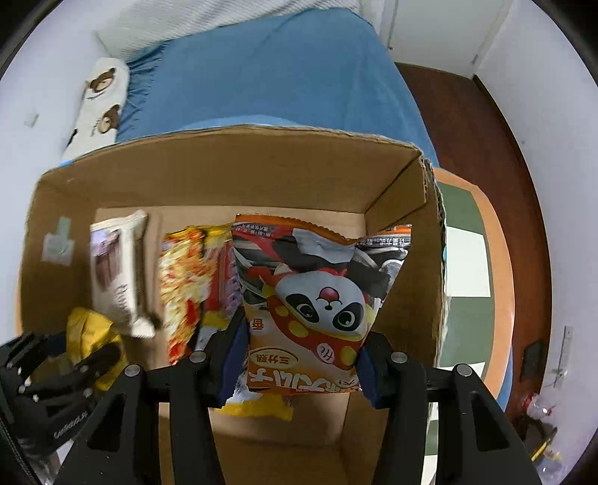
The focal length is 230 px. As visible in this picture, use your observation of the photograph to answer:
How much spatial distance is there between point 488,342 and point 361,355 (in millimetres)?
185

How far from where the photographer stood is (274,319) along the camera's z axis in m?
0.09

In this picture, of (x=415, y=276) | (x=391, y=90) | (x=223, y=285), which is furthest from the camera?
(x=391, y=90)

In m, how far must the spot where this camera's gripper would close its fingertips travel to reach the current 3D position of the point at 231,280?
0.05

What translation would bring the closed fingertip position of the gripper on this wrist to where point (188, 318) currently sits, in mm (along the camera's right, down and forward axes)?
(-82, 12, 17)

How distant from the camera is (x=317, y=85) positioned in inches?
22.16

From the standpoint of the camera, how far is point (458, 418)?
0.146ft

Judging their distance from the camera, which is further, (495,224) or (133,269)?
(495,224)

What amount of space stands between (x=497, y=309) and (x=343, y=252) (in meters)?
0.22

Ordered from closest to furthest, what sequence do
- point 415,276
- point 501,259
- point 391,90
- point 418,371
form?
point 418,371 → point 415,276 → point 501,259 → point 391,90

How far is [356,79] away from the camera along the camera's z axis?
55.6cm

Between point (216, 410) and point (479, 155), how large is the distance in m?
1.55

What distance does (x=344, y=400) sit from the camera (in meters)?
0.16

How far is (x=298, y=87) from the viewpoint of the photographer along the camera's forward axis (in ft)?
1.86

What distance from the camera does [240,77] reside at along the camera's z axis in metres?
0.59

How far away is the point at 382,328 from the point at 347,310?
6.2cm

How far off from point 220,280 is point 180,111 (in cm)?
74.1

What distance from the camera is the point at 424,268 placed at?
0.330ft

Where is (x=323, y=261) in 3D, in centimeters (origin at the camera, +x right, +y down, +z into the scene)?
(0.8, 0.4, 8.5)

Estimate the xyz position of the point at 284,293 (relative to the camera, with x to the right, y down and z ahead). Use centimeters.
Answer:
(-0.7, 1.7, 8.9)

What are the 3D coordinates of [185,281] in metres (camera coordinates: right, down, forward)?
(-0.084, 0.023, 0.152)

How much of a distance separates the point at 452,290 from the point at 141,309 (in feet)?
0.90

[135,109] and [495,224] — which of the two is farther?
[135,109]

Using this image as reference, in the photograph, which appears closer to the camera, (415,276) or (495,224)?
(415,276)

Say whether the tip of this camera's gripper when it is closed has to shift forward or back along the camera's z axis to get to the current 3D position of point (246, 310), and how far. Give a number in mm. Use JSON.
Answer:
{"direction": "back", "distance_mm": 33}

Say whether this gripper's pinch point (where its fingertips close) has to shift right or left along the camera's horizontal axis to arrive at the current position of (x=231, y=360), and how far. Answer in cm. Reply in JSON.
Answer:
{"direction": "left", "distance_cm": 2.8}

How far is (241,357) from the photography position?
8.7 cm
